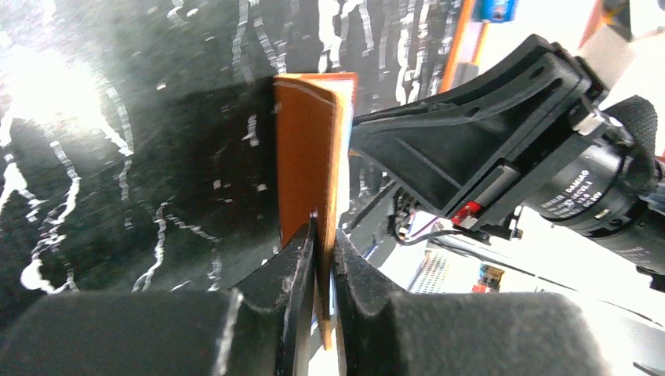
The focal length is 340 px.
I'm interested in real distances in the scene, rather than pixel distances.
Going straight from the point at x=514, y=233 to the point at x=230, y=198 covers 40.6 cm.
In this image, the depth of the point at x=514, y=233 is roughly 44.4 cm.
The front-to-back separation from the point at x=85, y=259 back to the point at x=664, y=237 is 6.2 cm.
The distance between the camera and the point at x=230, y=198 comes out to 17.2 cm.
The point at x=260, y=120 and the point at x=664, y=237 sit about 22.3 cm from each other.
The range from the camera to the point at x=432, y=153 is 19.8 cm.
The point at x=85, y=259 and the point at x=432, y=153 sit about 17.3 cm from each other.
